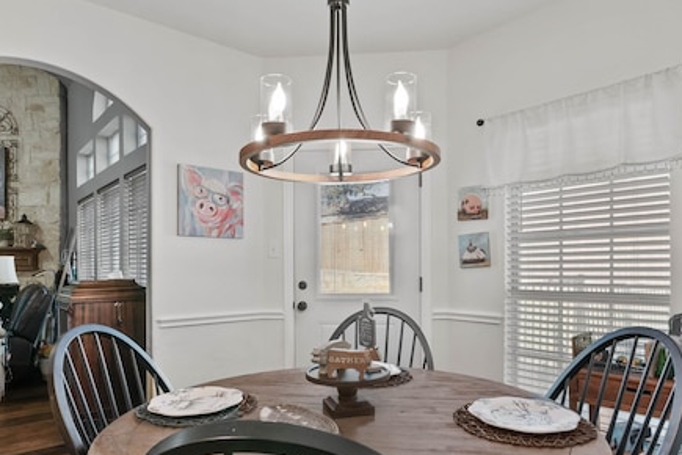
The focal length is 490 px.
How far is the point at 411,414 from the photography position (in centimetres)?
138

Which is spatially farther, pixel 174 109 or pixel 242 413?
pixel 174 109

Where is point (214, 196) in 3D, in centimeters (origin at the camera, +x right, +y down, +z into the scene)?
(-87, -20, 339)

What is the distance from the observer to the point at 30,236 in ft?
19.5

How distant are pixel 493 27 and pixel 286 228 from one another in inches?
74.9

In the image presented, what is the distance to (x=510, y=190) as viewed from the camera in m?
3.07

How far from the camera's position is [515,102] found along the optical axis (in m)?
3.11

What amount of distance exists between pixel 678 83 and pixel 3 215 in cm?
666

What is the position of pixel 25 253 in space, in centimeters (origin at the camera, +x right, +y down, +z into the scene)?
(-374, 32, 578)

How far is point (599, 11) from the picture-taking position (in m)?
2.75

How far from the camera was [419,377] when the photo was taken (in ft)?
5.97

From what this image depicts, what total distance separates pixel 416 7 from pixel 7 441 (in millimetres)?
3815

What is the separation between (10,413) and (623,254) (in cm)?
449

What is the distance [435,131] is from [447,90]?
297 mm

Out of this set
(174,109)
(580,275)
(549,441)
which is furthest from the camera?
(174,109)

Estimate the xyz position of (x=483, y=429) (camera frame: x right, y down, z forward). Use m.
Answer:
(0.37, 0.53, 1.24)

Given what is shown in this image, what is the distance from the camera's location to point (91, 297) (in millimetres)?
3248

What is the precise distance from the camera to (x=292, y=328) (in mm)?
3524

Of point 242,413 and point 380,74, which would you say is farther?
point 380,74

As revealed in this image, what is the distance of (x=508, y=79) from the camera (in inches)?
124

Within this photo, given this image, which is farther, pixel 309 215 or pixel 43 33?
pixel 309 215

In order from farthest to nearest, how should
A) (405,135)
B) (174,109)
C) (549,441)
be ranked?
(174,109) → (405,135) → (549,441)

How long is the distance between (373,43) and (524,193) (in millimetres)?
1437
